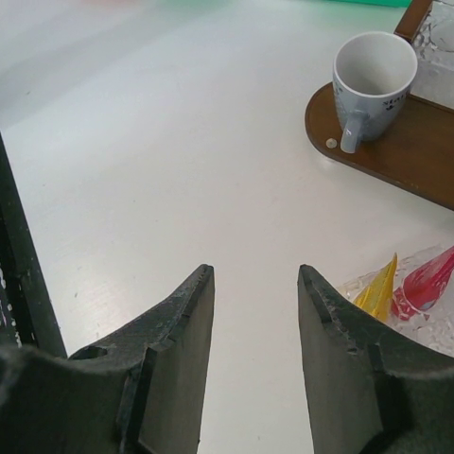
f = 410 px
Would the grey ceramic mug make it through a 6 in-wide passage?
Yes.
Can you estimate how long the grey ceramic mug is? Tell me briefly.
I'd guess 3.6 in.
